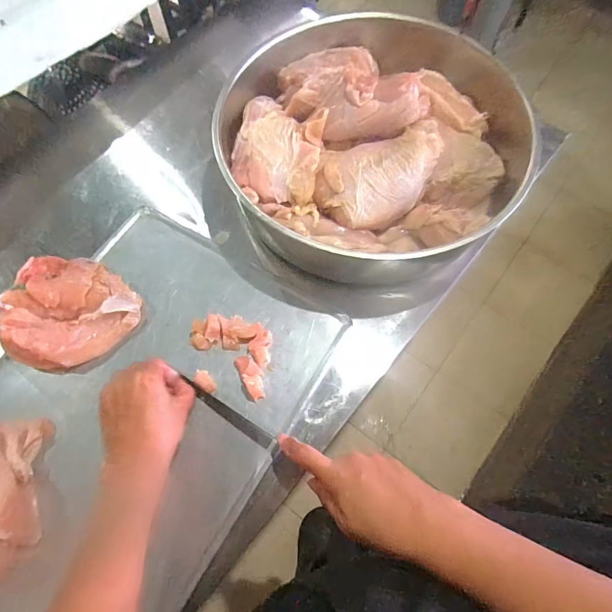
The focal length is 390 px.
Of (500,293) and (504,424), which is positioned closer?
(504,424)

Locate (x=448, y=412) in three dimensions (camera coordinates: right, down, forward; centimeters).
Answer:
(43.1, 32.3, 119.2)

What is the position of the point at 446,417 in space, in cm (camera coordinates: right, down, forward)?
(42.3, 33.9, 118.6)

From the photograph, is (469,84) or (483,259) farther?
(483,259)

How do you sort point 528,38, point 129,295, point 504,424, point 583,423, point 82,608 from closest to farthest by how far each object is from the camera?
1. point 82,608
2. point 129,295
3. point 583,423
4. point 504,424
5. point 528,38

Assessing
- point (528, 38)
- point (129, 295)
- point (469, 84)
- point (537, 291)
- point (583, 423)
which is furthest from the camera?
point (528, 38)

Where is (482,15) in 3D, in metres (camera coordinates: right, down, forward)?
(0.711, -1.169, 1.668)

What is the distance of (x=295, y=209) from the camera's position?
483 millimetres

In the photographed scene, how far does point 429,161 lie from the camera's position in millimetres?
481

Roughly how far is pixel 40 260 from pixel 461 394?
1131 mm

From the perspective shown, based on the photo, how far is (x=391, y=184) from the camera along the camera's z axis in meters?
0.459

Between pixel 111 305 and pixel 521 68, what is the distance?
2.110 m

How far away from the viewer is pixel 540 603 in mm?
253

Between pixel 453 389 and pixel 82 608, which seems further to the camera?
pixel 453 389

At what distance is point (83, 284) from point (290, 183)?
0.888ft

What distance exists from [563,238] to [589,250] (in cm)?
8.6

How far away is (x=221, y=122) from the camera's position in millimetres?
482

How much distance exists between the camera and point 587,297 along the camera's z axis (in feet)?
4.370

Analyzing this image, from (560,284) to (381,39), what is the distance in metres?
1.097

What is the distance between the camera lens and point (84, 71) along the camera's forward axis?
59.5 cm

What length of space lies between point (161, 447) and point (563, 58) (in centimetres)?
215.1

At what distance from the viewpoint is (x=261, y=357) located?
1.468 ft

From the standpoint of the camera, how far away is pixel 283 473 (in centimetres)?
40.4
